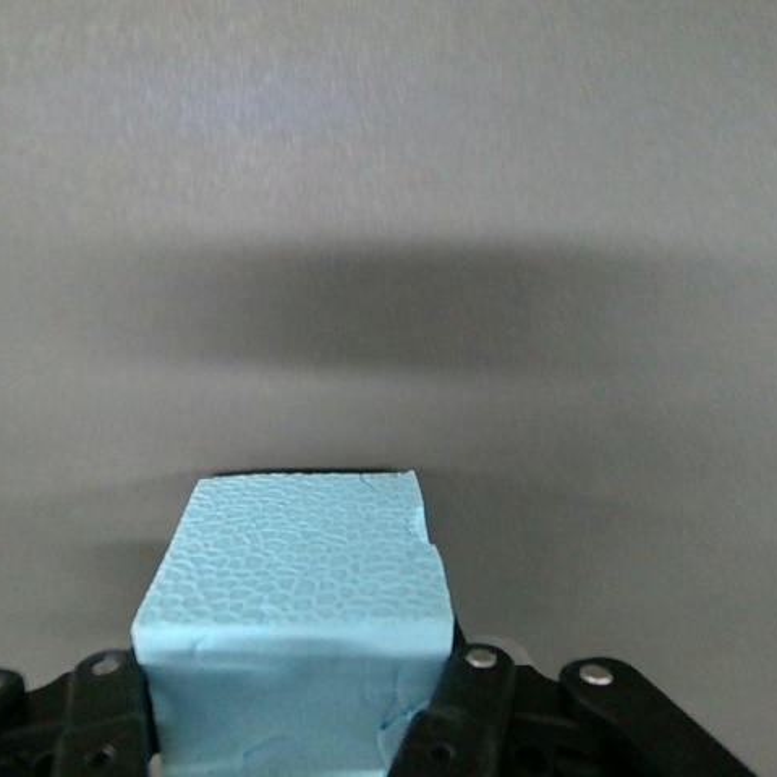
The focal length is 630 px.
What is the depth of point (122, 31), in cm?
13.0
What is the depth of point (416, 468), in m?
0.161
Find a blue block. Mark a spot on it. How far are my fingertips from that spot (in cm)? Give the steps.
Where the fingertips would meet: at (312, 632), depth ~ 16.4 cm
Blue block: at (293, 630), depth ~ 10.9 cm
Forward = object depth - fingertip depth = 10.9 - 16.4 = -5.5 cm
Right of the fingertips ~ 0.0 cm
Down from the fingertips ~ -2.1 cm
Distance = sqrt(forward**2 + right**2 + down**2) = sqrt((-5.5)**2 + 0.0**2 + (-2.1)**2) = 5.9 cm
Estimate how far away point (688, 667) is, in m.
0.182
